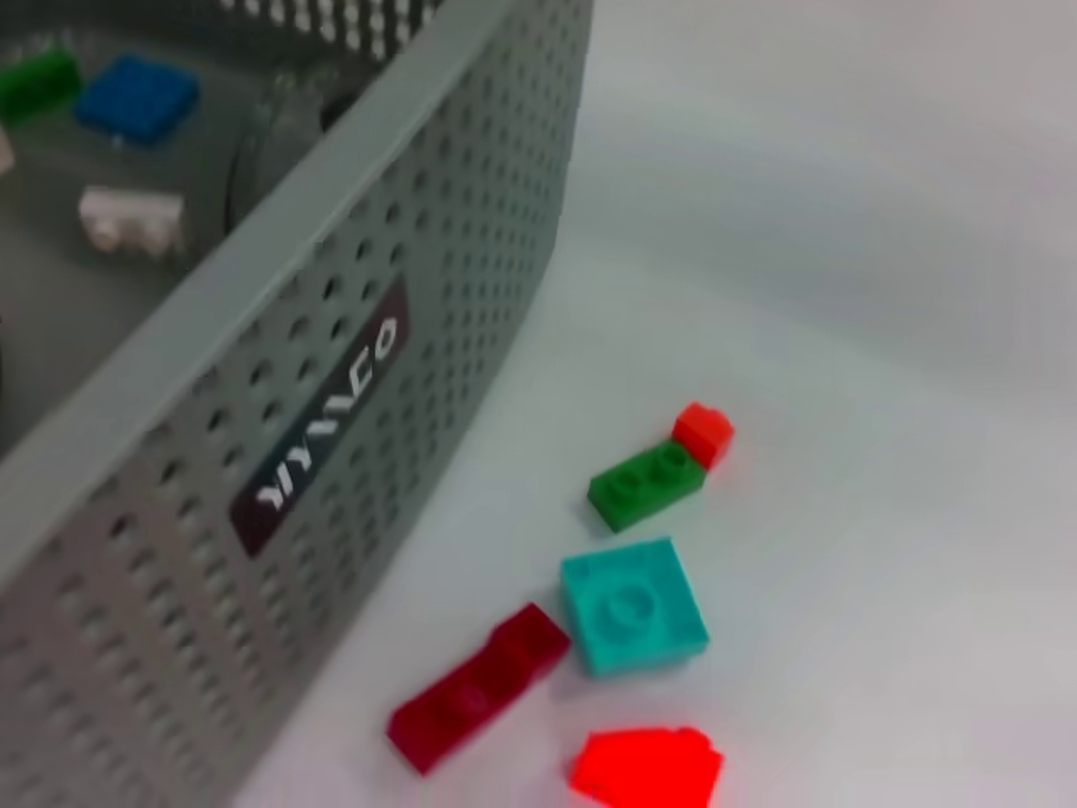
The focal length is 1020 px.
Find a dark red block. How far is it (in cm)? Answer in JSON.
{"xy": [478, 687], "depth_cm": 25.7}
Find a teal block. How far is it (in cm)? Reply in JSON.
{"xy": [633, 605], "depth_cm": 27.1}
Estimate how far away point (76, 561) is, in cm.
13.3
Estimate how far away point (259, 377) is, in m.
0.157
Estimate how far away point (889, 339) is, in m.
0.346
